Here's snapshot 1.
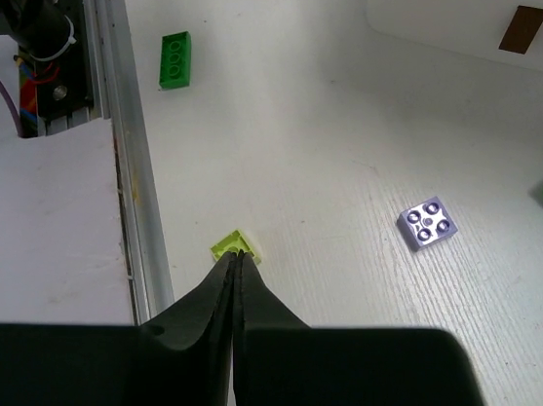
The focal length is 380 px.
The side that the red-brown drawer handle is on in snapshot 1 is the right.
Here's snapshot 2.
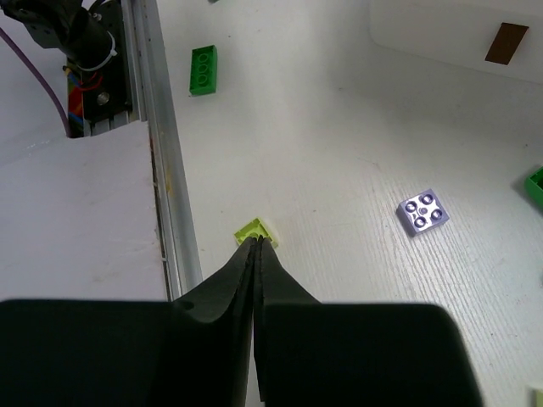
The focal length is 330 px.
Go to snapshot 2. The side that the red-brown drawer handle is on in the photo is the right.
